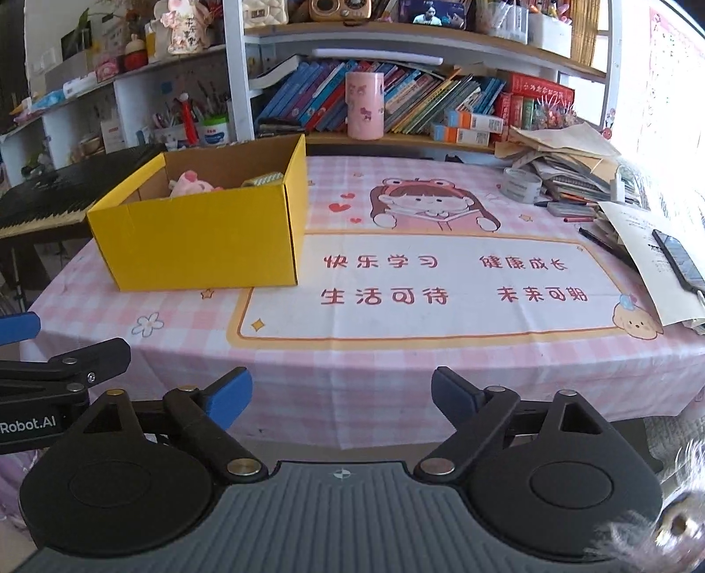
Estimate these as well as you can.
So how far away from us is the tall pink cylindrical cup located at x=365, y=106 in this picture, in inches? About 25.1in from the camera.
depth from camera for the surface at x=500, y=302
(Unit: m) The depth is 0.325m.
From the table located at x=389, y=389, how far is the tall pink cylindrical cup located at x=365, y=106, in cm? They're about 61.0cm apart.
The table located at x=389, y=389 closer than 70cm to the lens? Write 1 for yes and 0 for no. 1
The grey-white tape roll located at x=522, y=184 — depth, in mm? 512mm or so.
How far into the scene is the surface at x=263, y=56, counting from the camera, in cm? Around 77.3cm.
